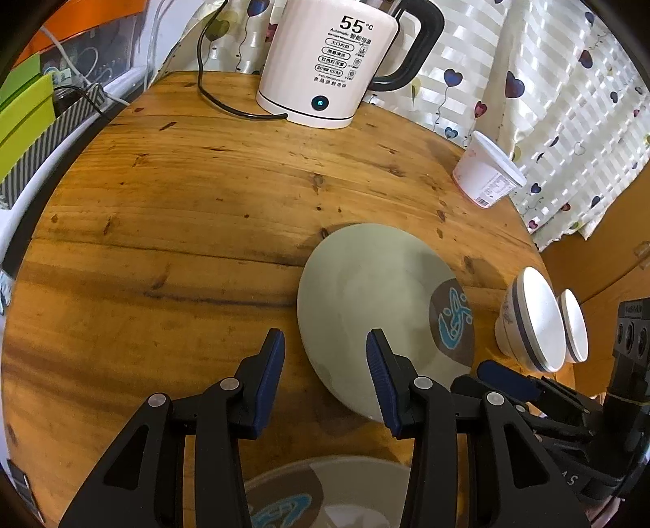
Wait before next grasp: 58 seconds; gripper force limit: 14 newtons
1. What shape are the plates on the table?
Round
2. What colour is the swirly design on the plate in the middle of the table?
The swirly design is light blue.
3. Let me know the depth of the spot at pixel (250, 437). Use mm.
67 mm.
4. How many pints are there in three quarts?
Six pints
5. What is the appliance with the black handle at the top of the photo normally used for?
It is normally used for boiling water.
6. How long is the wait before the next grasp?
58 seconds
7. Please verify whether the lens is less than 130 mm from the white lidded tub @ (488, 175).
No.
